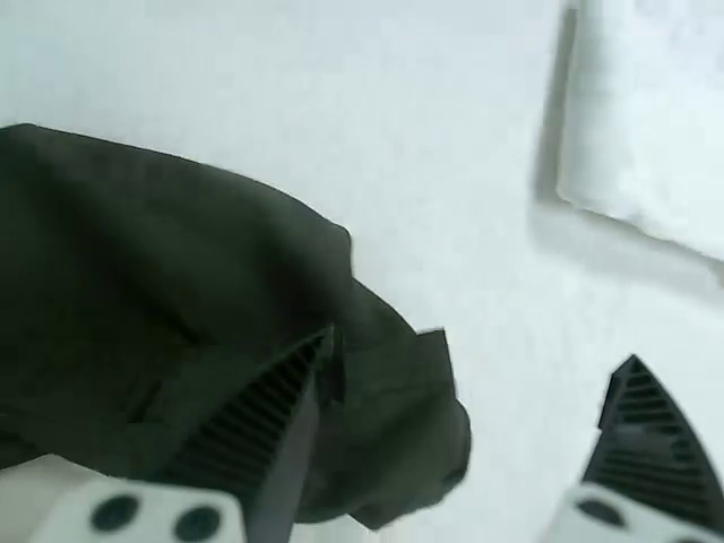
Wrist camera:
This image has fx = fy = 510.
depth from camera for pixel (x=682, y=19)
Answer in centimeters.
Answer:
27.7 centimeters
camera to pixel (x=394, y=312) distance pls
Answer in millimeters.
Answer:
219 millimeters
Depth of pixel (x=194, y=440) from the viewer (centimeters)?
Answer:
8.9 centimeters
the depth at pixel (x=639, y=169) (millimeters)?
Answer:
227 millimeters
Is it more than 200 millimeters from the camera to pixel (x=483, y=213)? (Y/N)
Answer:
Y
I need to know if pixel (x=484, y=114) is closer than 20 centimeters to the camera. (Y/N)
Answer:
N
